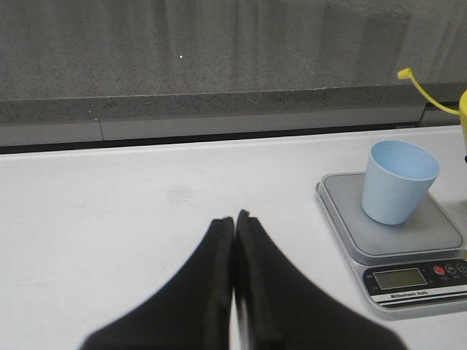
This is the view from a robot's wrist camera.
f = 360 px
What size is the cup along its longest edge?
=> 0.101 m
